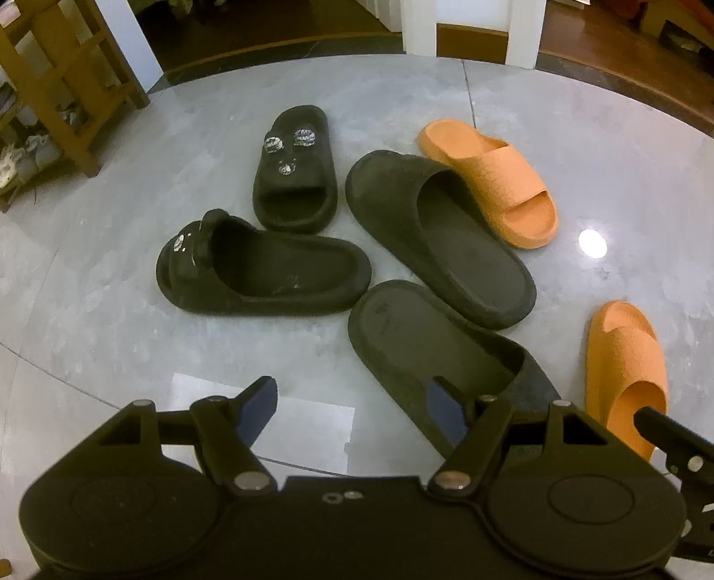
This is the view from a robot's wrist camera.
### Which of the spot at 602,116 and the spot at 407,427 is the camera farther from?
The spot at 602,116.

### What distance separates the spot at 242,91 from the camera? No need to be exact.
Around 60 cm.

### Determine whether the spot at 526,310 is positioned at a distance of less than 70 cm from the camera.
Yes.

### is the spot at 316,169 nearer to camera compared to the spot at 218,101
Yes.

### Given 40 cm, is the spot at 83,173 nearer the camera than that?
No.

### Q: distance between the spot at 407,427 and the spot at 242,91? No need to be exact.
Around 70 cm.

